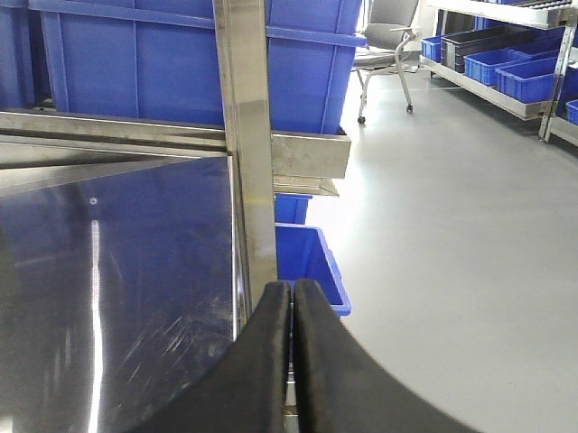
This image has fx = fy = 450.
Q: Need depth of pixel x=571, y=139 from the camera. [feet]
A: 8.7 ft
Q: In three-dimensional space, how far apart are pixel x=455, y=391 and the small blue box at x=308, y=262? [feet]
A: 1.7 ft
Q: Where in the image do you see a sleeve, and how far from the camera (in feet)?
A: no sleeve in this image
